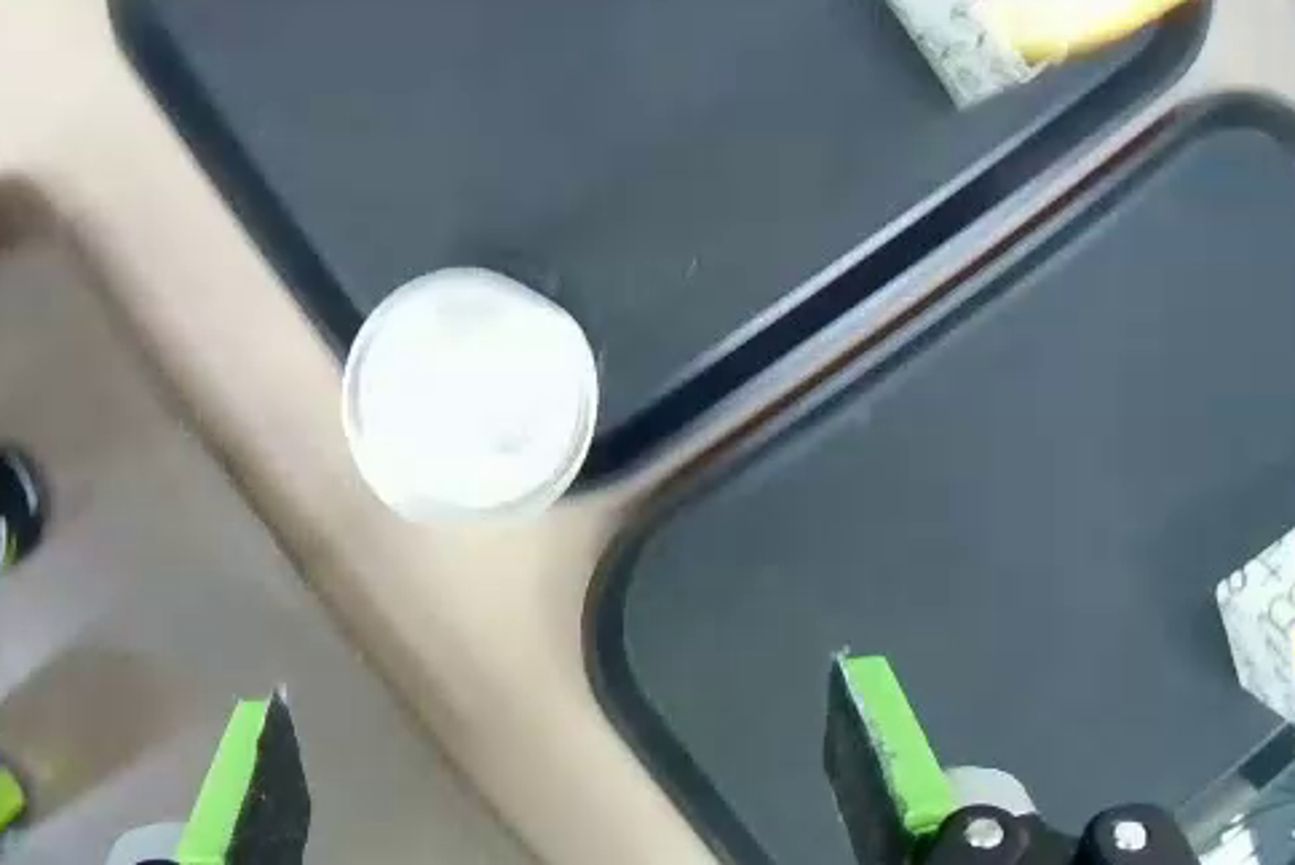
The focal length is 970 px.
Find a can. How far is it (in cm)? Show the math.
Position in the image: (472, 397)
Opposite edges: (343, 393), (598, 393)
Apparent span = 598 - 343 = 255 px
True span ≈ 5.1 cm
Distance = focal length * true span / apparent span = 970 * 5.1 / 255 = 19.4 cm
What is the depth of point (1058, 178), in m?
0.284
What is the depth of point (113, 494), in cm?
32.5
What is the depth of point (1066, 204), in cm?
28.5
